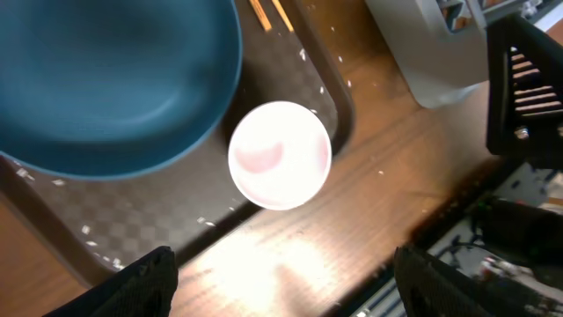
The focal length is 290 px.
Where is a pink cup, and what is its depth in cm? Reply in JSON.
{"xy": [280, 151], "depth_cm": 23.6}
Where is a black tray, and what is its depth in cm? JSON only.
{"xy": [102, 220], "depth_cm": 25.1}
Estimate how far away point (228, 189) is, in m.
0.281
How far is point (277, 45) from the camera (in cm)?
28.1
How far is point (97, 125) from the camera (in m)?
0.240
